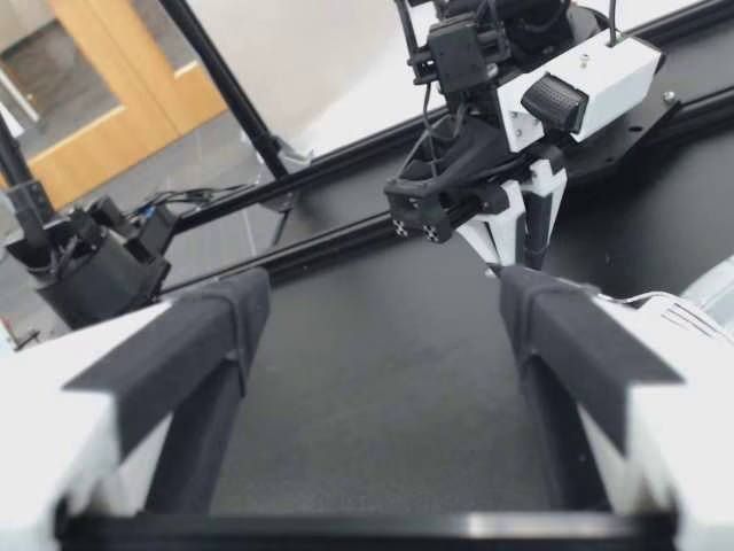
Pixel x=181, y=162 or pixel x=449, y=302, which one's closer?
Pixel x=449, y=302
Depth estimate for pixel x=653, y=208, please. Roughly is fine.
53 centimetres
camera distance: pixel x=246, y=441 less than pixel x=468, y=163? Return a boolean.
False
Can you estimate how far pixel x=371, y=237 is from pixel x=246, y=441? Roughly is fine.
23 centimetres
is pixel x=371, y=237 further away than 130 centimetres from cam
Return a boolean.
False
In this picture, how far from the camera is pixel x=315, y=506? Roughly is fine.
47 centimetres
